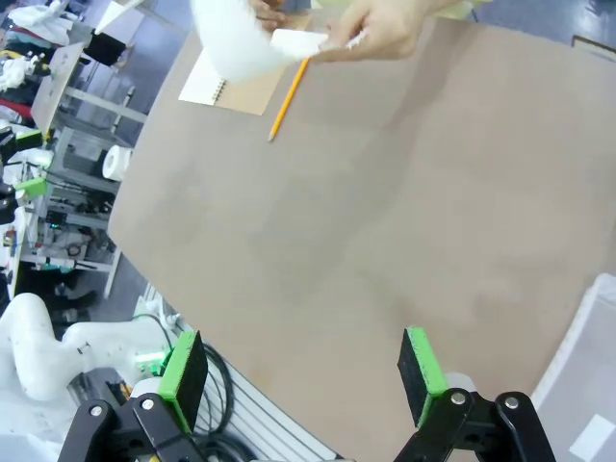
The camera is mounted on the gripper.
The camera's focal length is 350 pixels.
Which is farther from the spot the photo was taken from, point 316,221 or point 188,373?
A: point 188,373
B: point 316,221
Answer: B: point 316,221
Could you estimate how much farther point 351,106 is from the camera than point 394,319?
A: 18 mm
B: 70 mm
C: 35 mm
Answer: B: 70 mm
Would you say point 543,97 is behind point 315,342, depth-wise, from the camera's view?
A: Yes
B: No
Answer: B: No
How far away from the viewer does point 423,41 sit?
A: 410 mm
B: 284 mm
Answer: A: 410 mm
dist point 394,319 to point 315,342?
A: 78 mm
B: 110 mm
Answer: B: 110 mm
